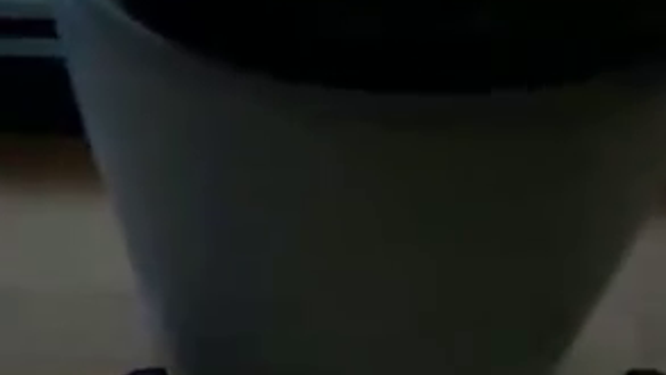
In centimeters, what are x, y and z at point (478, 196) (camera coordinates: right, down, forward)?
(1.3, 0.1, 6.9)

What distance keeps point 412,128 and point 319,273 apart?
0.02 metres

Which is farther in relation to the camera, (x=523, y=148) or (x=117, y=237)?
(x=117, y=237)

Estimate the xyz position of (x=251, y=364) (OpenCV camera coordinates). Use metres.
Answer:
(-0.010, 0.022, 0.092)

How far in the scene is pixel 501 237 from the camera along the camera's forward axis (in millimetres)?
74

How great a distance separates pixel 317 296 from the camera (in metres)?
0.08

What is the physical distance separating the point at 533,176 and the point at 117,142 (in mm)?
42

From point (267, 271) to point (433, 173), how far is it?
0.02 meters

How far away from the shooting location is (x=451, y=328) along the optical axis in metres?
0.08

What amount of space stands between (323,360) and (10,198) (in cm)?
8.3

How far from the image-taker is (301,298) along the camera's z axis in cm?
8.0

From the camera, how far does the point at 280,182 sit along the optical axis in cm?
6.9

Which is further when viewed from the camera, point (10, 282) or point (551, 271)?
point (10, 282)

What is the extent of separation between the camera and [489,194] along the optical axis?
6.9 cm

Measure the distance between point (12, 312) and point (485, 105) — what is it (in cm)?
9.4

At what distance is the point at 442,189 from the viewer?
6.8 cm

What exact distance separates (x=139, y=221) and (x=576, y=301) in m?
0.05

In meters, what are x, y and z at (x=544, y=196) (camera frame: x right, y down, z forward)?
(0.020, 0.001, 0.071)

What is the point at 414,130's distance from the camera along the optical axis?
0.06m

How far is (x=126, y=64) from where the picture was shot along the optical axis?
70 mm
